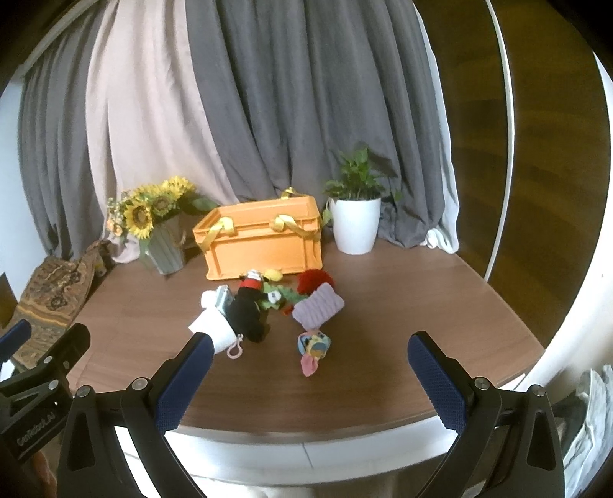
further back: the soft toys at pixel [268, 307] or the orange crate at pixel [264, 245]	The orange crate.
measured depth of the surface at [351, 271]	56.6 cm.
3D dist the soft toys at pixel [268, 307] to the orange crate at pixel [264, 245]	15.0 cm.
depth reading for the surface at [493, 251]	43.6 cm.
distance from camera to the surface at [196, 430]	24.6 cm.
line length the surface at [199, 342] to the surface at [196, 430]	28.2 cm.
